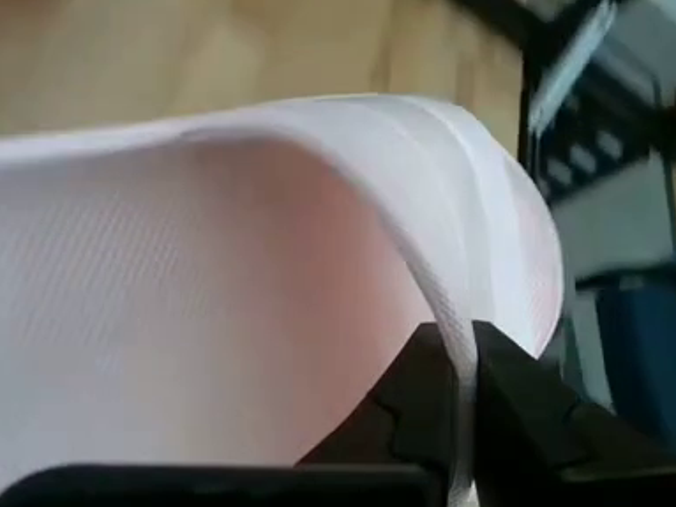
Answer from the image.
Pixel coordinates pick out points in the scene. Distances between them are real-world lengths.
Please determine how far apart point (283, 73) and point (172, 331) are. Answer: Between point (283, 73) and point (172, 331), the distance is 37.9cm.
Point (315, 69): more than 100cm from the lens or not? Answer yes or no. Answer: no
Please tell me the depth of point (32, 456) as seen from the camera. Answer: Point (32, 456) is at a depth of 14.4cm.
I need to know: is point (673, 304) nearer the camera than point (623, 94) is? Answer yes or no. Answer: no
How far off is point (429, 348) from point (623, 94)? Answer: The Euclidean distance from point (623, 94) to point (429, 348) measures 80.1cm.
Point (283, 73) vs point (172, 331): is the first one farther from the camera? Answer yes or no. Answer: yes
